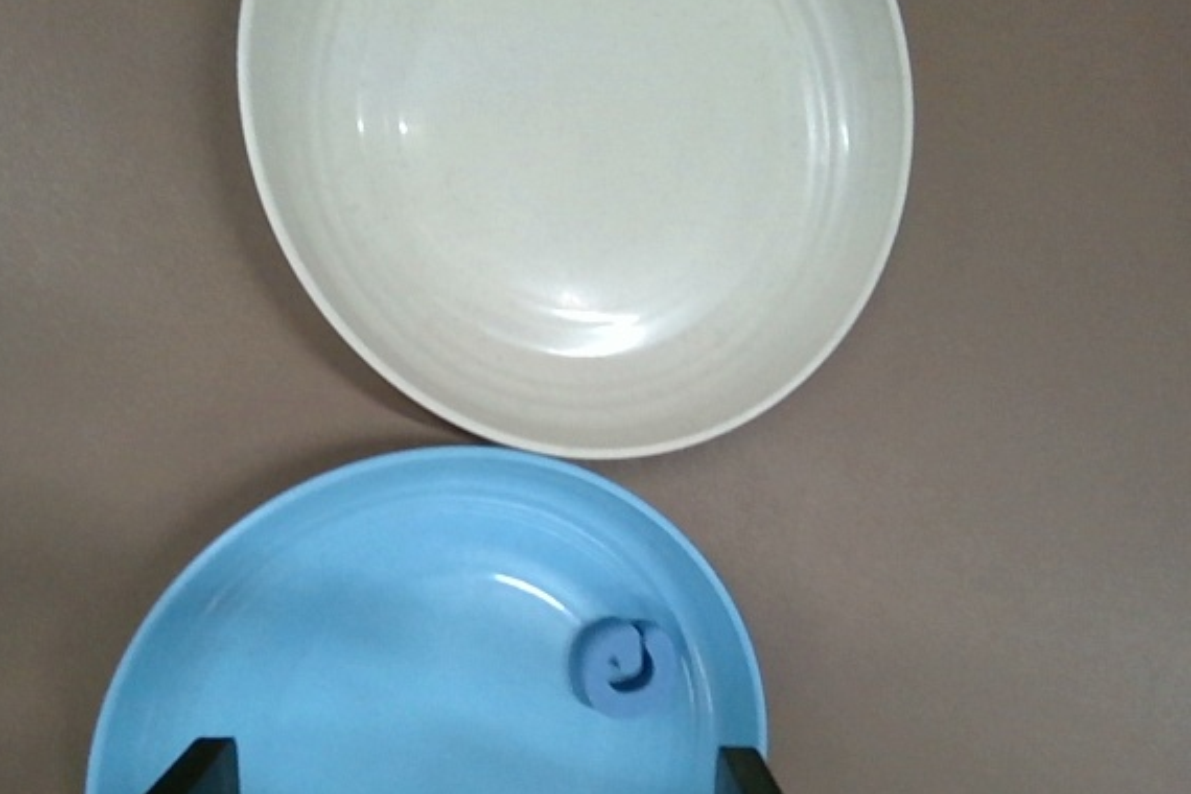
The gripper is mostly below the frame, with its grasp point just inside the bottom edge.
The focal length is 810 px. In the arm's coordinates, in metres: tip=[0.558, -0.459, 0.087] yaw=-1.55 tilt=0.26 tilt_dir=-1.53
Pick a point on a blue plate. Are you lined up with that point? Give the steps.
Blue plate: at (377, 629)
Spot straight below the gripper: (422, 658)
Offset right in the picture ~ -0.013 m
Offset up in the picture ~ 0.010 m
Picture right, in the arm's axes = (cos(yaw), sin(yaw)) = (cos(-1.55), sin(-1.55)) = (0.021, -1.000)
Picture up, in the arm's axes = (-sin(yaw), cos(yaw)) = (1.000, 0.021)
Move = offset right * picture right + offset up * picture up = -0.013 * (0.021, -1.000) + 0.010 * (1.000, 0.021) = (0.010, 0.013) m
Target = tip + move = (0.558, -0.459) + (0.010, 0.013) = (0.568, -0.446) m
Distance to move = sqrt(0.010**2 + 0.013**2) = 0.016 m
Lined up (within 0.02 m)? 0.016 < 0.02, so yes
